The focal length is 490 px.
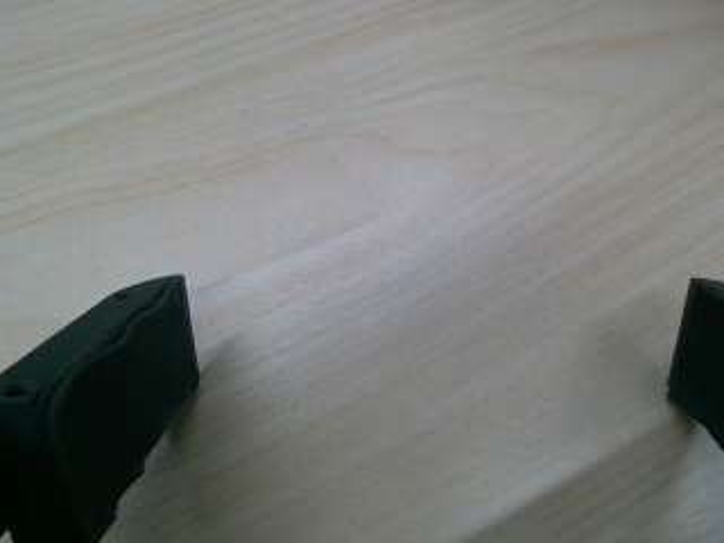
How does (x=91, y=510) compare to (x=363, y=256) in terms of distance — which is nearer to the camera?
(x=91, y=510)

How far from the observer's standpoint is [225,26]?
0.14m

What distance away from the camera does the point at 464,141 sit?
12.1 cm

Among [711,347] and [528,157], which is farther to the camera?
[528,157]

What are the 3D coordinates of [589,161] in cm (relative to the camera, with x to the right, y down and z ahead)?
(5.6, -2.7, 11.7)

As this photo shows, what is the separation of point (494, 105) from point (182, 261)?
0.09 meters

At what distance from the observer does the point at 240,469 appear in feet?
0.30

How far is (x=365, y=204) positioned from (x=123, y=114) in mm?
70

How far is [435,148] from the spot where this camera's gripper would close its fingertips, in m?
0.04

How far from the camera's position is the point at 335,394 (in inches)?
3.77

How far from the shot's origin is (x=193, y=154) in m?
0.12

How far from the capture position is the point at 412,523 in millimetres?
85

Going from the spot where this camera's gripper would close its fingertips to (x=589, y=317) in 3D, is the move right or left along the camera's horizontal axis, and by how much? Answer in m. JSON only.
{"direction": "right", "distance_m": 0.031}

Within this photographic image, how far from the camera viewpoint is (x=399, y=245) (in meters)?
0.11

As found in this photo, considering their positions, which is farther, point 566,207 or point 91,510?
point 566,207

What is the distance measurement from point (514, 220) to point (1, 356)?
11.2 cm

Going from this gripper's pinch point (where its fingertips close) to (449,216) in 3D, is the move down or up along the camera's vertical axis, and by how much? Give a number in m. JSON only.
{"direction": "up", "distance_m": 0.020}

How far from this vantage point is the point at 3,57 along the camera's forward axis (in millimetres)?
143

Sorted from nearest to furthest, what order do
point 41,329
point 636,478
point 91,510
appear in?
point 91,510
point 636,478
point 41,329

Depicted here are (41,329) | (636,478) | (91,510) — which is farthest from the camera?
(41,329)

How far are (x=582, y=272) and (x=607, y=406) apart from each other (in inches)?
1.12

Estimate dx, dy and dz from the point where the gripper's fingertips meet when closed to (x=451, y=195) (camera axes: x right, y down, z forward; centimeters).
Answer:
(0.5, -2.5, 0.2)

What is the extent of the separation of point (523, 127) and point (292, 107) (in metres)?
0.06

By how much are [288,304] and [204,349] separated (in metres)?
0.02

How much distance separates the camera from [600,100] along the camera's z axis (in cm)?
12.5

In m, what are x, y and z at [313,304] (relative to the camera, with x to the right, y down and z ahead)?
(-0.010, 0.007, 0.105)

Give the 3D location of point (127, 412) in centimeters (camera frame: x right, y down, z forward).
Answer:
(-3.2, 1.9, 6.8)
